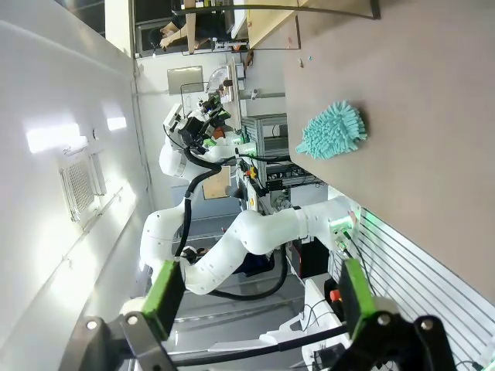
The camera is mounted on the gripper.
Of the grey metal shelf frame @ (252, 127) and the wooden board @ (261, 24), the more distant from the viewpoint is the grey metal shelf frame.
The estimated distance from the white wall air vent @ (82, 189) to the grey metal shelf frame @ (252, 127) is 211.6 cm.
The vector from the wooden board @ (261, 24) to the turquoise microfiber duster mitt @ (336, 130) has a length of 31.7 cm.
